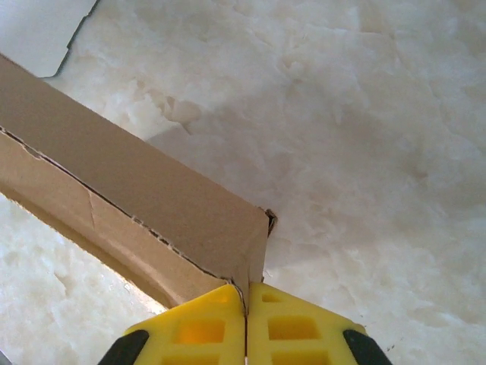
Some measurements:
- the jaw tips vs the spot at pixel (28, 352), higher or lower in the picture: Higher.
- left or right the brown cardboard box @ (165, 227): Left.
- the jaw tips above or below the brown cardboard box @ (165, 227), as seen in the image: Below.
